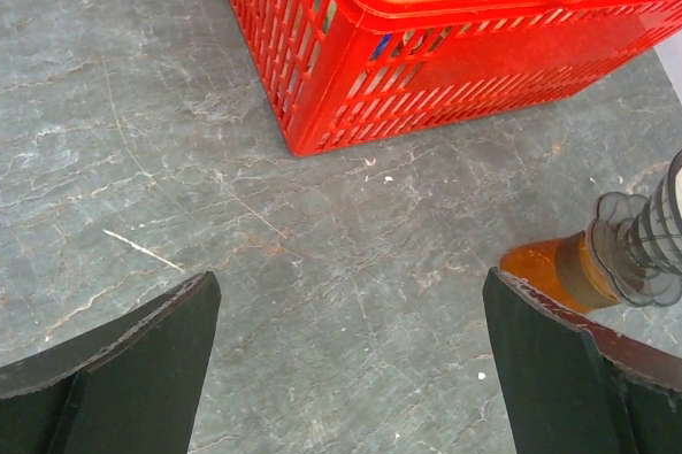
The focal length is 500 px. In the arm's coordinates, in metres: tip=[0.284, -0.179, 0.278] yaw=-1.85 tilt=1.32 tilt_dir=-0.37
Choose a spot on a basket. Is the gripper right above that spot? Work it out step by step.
Basket: at (388, 60)
Spot straight below the gripper: (239, 381)
Gap right in the image ≈ 0.055 m
Gap up in the image ≈ 0.181 m
Image right, in the arm's axes = (cos(yaw), sin(yaw)) = (cos(-1.85), sin(-1.85)) = (-0.276, -0.961)
Image up, in the arm's axes = (-sin(yaw), cos(yaw)) = (0.961, -0.276)
Move = gap right × image right + gap up × image up = 0.055 × (-0.276, -0.961) + 0.181 × (0.961, -0.276) = (0.159, -0.103) m
Target = tip + move = (0.284, -0.179) + (0.159, -0.103) = (0.443, -0.282) m
Length of the move = √(0.159² + (-0.103)²) = 0.189 m
Lined up (within 0.02 m)? 0.189 ≥ 0.02, so no
